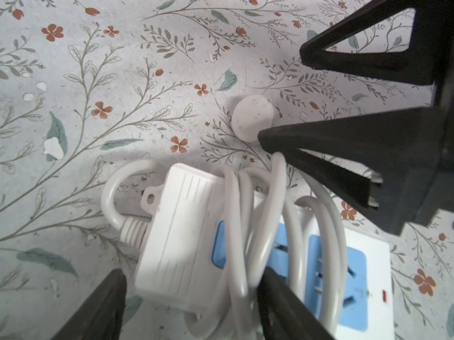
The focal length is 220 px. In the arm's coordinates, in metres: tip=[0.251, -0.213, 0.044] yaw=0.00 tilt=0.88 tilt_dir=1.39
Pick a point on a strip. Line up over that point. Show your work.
Strip: pixel (186, 226)
Going straight down, the gripper lands at: (196, 278)
Gap right in the image ~ -0.006 m
Gap up in the image ~ 0.020 m
Image right, in the arm's axes = (cos(yaw), sin(yaw)) = (cos(0.00), sin(0.00)) = (1.000, 0.000)
Image up, in the arm's axes = (-sin(yaw), cos(yaw)) = (0.000, 1.000)
Move = gap right * image right + gap up * image up = -0.006 * (1.000, 0.000) + 0.020 * (0.000, 1.000) = (-0.006, 0.020) m
New position = tip + move = (0.251, -0.213) + (-0.006, 0.020) = (0.245, -0.193) m
Length of the move = sqrt((-0.006)**2 + 0.020**2) = 0.021 m
Lined up already (within 0.02 m)? 0.021 >= 0.02, so no
